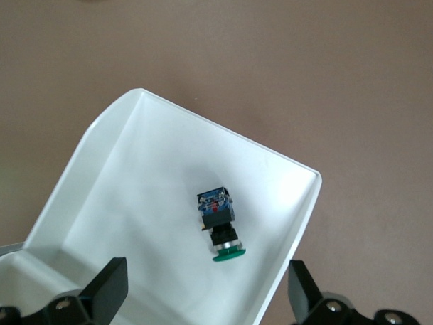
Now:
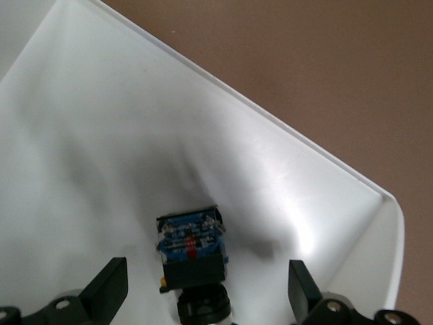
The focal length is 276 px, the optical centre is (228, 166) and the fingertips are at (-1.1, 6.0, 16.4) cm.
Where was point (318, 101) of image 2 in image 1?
[286, 126]
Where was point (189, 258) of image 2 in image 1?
[214, 212]
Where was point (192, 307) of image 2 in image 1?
[217, 234]
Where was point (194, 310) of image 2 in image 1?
[218, 236]
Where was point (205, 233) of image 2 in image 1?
[220, 199]
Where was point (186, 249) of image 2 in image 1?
[212, 208]
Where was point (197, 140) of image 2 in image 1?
[212, 157]
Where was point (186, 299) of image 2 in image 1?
[214, 232]
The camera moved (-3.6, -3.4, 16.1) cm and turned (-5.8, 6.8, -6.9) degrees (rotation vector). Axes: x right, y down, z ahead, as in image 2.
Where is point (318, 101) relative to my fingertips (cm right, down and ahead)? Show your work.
In image 1: (286, 126)
Lens distortion: small
With the camera's turn undone = (286, 126) rotated by (5.8, -6.8, 6.9) degrees = (259, 103)
Parallax in x = 259 − 318 = -59 px
Pixels from centre = 259 − 228 = 31 px
Depth = (focal length × move right − pixels from centre × move ahead) ÷ parallax = (276 × (-3.6) − 31 × 16.1) ÷ (-59) = (-993.6 − 499.1) ÷ (-59) = -1492.7 ÷ (-59) = 25.3 cm
Right of the camera = (x − centre x) × depth ÷ focal length = (318 − 228) × 25.3 ÷ 276 = 8.2 cm
Down from the camera = (y − centre y) × depth ÷ focal length = (101 − 166) × 25.3 ÷ 276 = -6.0 cm
From the fingertips = (right, down, depth) − fingertips = (8.2, -6.0, 25.3) − (-1.1, 6.0, 16.4) = (9.3, -12.0, 8.9) cm
If I closed now, would that point be between the fingertips? no
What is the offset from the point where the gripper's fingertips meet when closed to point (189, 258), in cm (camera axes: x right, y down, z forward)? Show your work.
In image 1: (214, 212)
Lens distortion: small
With the camera's turn undone = (214, 212) rotated by (5.8, -6.8, 6.9) degrees = (177, 180)
Parallax in y = 180 − 258 = -78 px
Pixels from centre = 180 − 166 = 14 px
Depth = (focal length × move down − pixels from centre × move ahead) ÷ parallax = (276 × (-3.4) − 14 × 16.1) ÷ (-78) = (-938.4 − 225.4) ÷ (-78) = -1163.8 ÷ (-78) = 14.9 cm
Right of the camera = (x − centre x) × depth ÷ focal length = (189 − 228) × 14.9 ÷ 276 = -2.1 cm
Down from the camera = (y − centre y) × depth ÷ focal length = (258 − 166) × 14.9 ÷ 276 = 5.0 cm
From the fingertips = (right, down, depth) − fingertips = (-2.1, 5.0, 14.9) − (-1.1, 6.0, 16.4) = (-1.0, -1.0, -1.5) cm
If I closed now, would that point be between the fingertips? maybe
